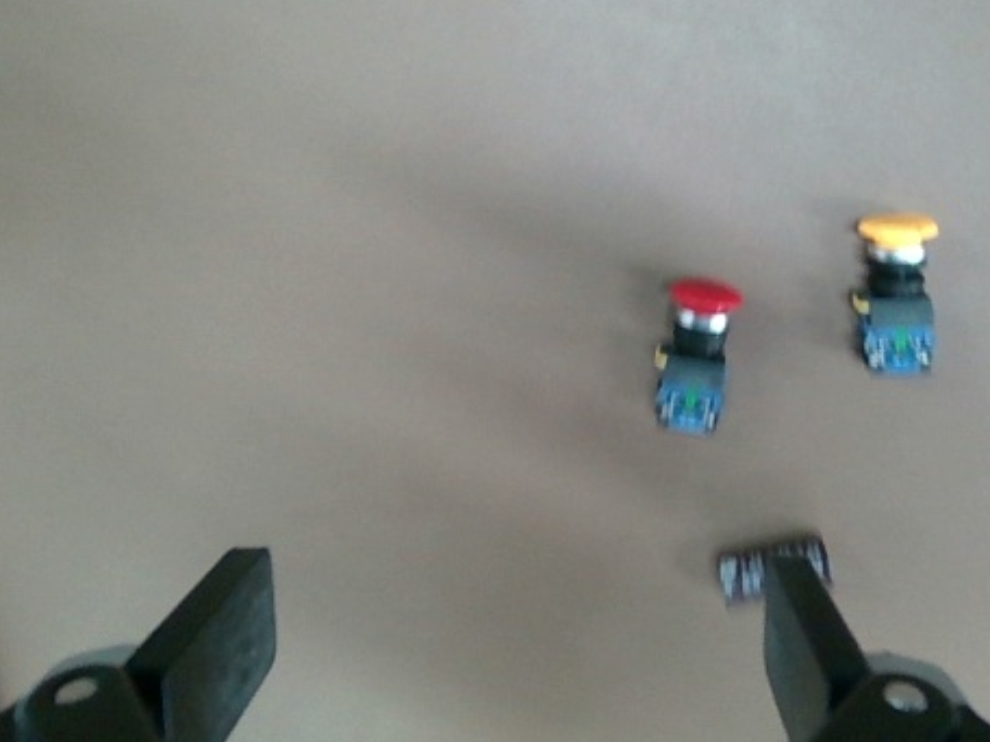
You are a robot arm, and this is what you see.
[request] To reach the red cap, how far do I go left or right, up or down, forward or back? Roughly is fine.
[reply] 8 centimeters to the right, 1 centimeter up, 28 centimeters forward
